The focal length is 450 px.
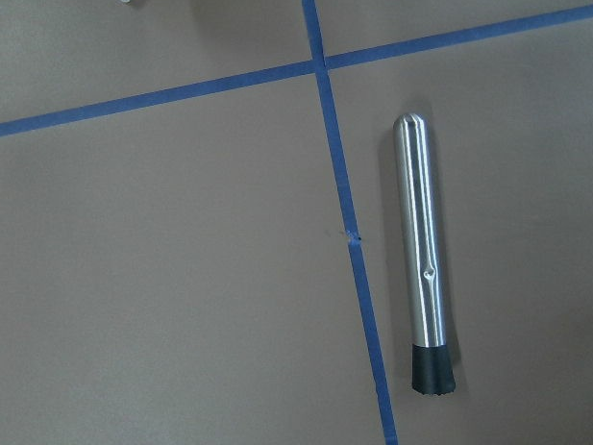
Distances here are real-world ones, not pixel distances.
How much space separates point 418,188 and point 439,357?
0.418 feet

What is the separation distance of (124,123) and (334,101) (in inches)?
6.43

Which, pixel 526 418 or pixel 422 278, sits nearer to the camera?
pixel 422 278

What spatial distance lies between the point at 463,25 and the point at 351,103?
103mm

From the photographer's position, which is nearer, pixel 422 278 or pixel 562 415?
pixel 422 278

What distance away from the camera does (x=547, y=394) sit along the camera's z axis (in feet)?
1.171

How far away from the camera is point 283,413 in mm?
359

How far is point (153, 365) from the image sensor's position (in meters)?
0.357

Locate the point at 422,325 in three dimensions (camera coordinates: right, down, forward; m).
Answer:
(0.094, 0.077, 0.336)

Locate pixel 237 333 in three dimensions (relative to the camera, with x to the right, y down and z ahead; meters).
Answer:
(-0.047, 0.088, 0.355)

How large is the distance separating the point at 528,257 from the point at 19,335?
0.409 metres

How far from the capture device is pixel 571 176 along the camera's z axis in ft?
1.137

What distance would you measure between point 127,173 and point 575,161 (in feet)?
1.138

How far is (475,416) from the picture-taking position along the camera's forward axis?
358 mm

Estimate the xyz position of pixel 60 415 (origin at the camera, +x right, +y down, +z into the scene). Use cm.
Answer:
(-19.2, 15.7, 36.0)

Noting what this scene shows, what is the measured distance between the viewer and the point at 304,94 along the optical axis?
1.127 ft

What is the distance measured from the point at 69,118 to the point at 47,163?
0.039 meters

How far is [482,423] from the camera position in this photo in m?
0.359

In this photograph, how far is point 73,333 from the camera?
14.00 inches

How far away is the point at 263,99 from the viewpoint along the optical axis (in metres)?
0.344
